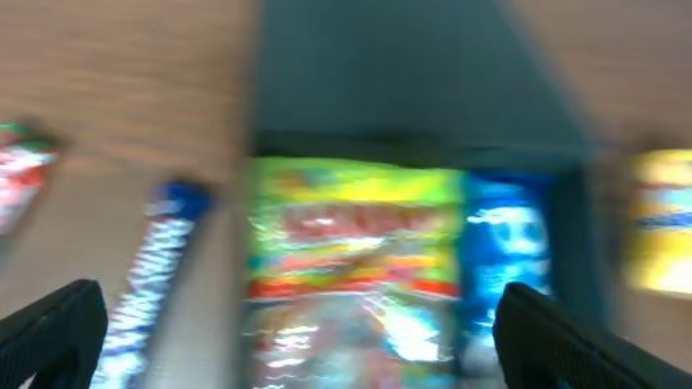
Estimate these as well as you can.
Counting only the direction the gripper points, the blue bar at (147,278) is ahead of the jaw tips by 11.1 cm.
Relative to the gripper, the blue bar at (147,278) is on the left.
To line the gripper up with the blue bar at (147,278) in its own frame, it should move 8.3 cm to the left and 9.5 cm down.
